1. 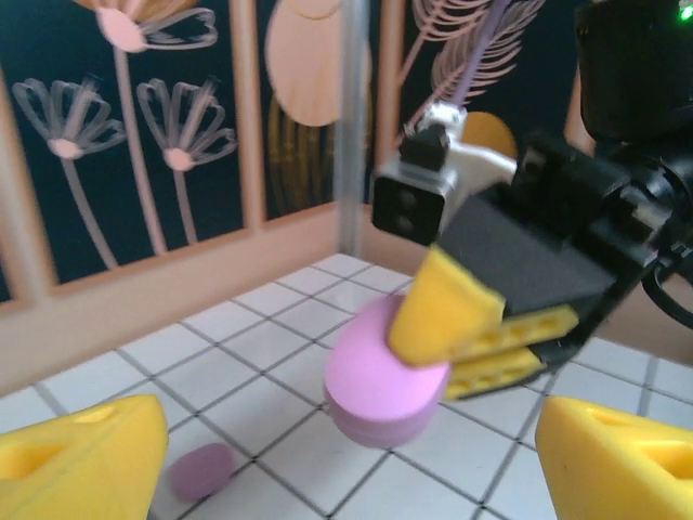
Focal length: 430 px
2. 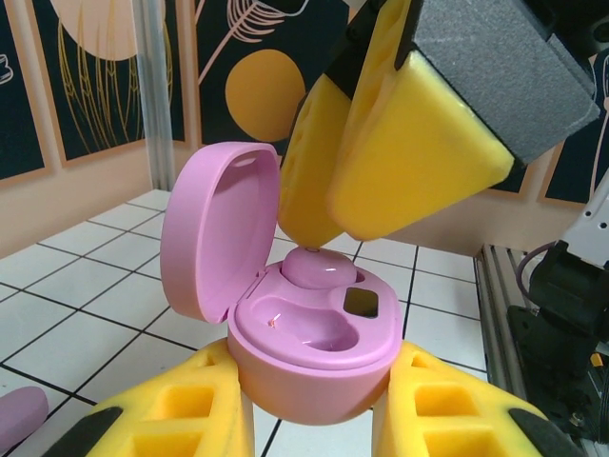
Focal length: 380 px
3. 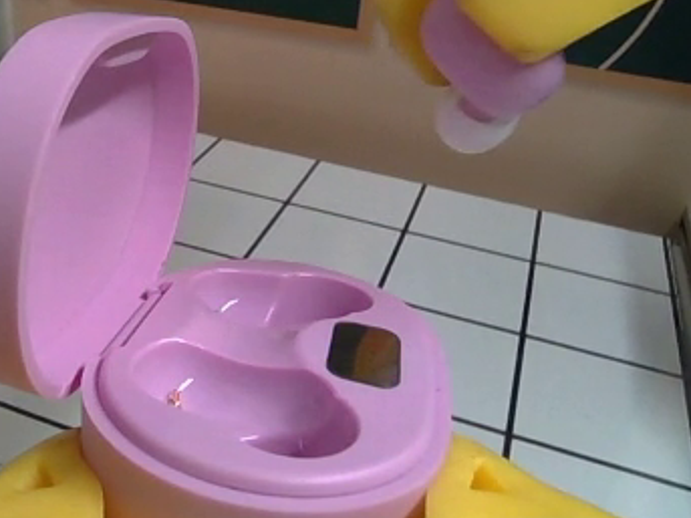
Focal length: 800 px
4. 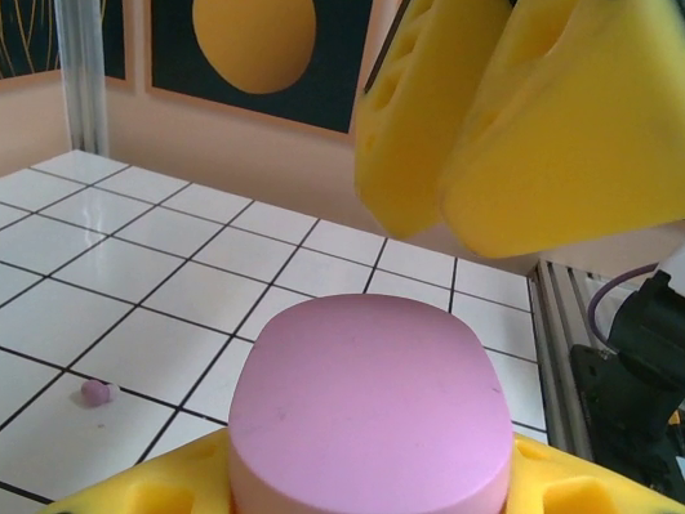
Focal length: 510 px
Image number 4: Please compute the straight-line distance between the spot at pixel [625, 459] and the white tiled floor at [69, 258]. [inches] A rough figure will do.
Roughly 22 inches.
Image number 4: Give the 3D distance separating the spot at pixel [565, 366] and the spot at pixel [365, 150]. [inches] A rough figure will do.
Straight line: 20 inches.
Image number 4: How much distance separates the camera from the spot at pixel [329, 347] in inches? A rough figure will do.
It's roughly 3 inches from the lens.
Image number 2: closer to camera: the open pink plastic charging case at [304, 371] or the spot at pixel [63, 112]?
The open pink plastic charging case at [304, 371] is in front.
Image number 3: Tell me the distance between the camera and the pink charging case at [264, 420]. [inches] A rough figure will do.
3 inches or so.
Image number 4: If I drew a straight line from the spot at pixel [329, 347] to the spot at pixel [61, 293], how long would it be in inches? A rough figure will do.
Just about 19 inches.
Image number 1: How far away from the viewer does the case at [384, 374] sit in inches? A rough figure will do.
I'd say 6 inches.
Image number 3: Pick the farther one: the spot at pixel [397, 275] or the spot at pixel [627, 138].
The spot at pixel [627, 138].
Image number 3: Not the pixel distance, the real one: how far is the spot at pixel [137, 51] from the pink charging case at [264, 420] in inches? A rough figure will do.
Somewhere around 2 inches.
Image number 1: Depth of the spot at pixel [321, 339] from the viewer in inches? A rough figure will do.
Roughly 25 inches from the viewpoint.
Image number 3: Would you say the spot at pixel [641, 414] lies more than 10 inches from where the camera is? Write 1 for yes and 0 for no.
1
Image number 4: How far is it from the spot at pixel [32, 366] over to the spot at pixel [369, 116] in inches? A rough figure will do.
Roughly 16 inches.
